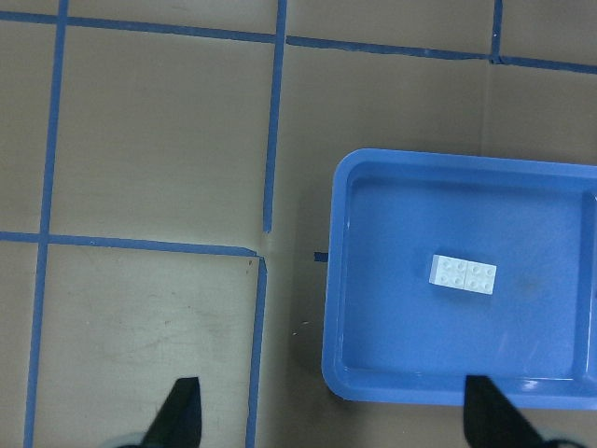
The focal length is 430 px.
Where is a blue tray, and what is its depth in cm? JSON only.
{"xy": [405, 336], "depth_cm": 48.7}
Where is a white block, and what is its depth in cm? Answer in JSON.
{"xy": [452, 273], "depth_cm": 47.1}
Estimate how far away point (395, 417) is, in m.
0.486
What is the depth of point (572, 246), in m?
0.495
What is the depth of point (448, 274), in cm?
47.1
